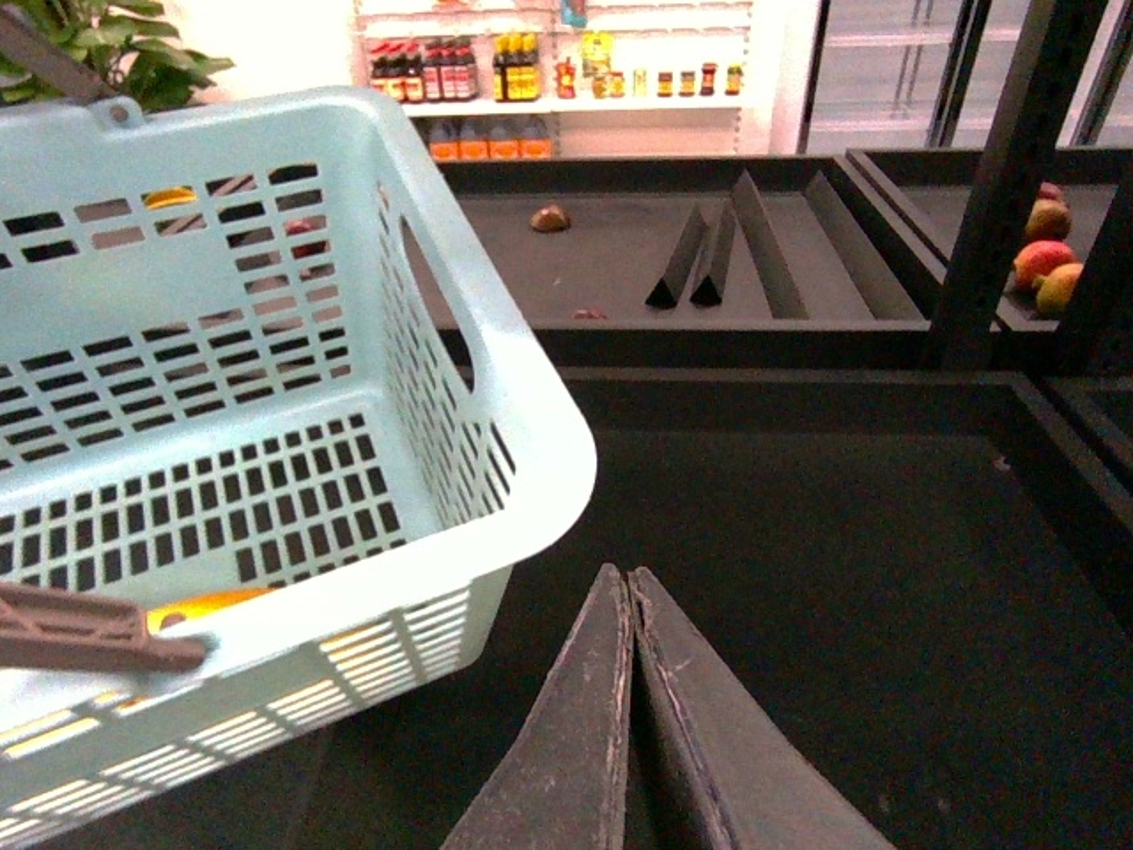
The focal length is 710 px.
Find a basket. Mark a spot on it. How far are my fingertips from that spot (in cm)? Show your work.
Where the fingertips would meet: pixel (622, 591), depth ≈ 10.0 cm
Basket: pixel (238, 408), depth ≈ 45.5 cm
Ahead = object depth - fingertip depth = 45.5 - 10.0 = 35.5 cm
Right of the fingertips ≈ -22.1 cm
Down from the fingertips ≈ -3.9 cm
Straight-line distance = sqrt(ahead^2 + right^2 + down^2) = sqrt(35.5^2 + (-22.1)^2 + (-3.9)^2) = 42.0 cm
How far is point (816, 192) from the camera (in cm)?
132.9
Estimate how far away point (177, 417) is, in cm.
44.2
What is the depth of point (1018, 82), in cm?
62.5
